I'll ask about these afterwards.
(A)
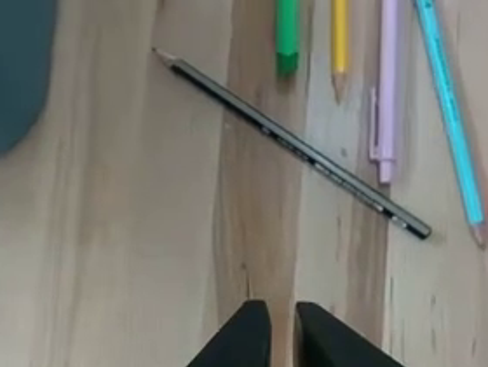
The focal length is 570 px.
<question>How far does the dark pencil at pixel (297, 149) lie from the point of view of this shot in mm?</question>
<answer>293</answer>
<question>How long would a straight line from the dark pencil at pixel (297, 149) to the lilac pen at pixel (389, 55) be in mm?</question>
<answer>68</answer>
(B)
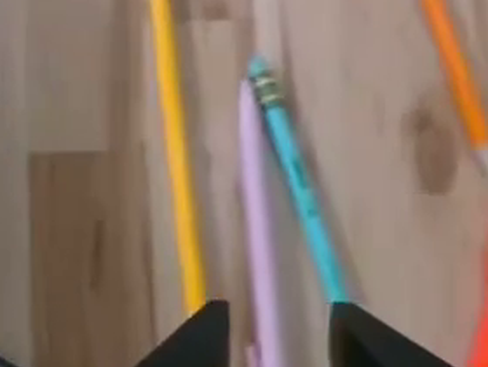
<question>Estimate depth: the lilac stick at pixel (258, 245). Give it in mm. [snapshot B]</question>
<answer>203</answer>
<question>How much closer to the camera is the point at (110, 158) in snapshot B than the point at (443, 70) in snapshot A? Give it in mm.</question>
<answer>85</answer>
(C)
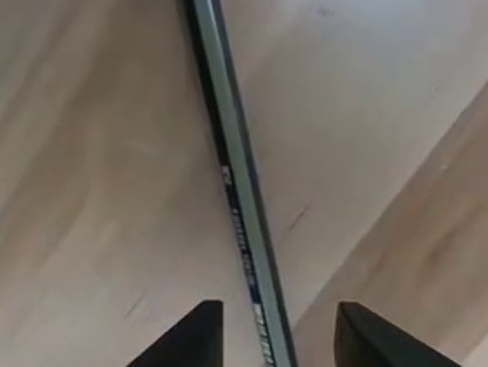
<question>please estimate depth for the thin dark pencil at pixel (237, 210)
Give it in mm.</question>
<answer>131</answer>
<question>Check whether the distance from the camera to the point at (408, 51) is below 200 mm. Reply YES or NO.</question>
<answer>YES.</answer>
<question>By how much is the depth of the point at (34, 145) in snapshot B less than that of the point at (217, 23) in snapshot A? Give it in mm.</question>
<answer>108</answer>
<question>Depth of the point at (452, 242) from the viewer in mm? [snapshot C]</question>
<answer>139</answer>
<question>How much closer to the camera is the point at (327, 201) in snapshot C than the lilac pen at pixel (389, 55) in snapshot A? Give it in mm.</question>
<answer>164</answer>
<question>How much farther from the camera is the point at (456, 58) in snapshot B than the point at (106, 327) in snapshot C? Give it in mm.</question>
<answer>89</answer>
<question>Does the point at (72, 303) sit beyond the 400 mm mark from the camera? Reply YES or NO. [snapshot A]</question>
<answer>NO.</answer>
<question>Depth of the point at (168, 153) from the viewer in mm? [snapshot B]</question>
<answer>210</answer>
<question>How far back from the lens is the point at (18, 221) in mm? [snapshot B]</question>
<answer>201</answer>
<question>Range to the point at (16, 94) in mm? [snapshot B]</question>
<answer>211</answer>
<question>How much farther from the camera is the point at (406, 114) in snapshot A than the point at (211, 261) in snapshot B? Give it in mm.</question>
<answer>91</answer>
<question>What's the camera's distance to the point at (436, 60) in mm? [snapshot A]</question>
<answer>295</answer>
